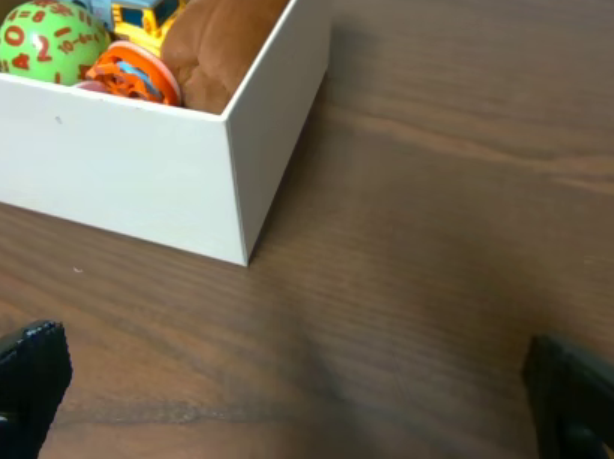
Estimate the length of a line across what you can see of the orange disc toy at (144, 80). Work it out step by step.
Actual span ≈ 5.0 cm
Edges: (102, 55), (180, 102)
Span in pixels = √((180 − 102)² + (102 − 55)²) = 91 px
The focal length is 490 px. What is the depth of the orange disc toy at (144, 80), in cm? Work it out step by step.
Depth = focal length × actual span ÷ span in pixels = 490 × 5.0 ÷ 91 = 26.9 cm
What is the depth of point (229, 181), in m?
0.203
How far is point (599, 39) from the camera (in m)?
0.400
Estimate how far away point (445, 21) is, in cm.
41.6
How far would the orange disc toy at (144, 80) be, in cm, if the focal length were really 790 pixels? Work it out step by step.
Depth = focal length × actual span ÷ span in pixels = 790 × 5.0 ÷ 91 = 43.4 cm
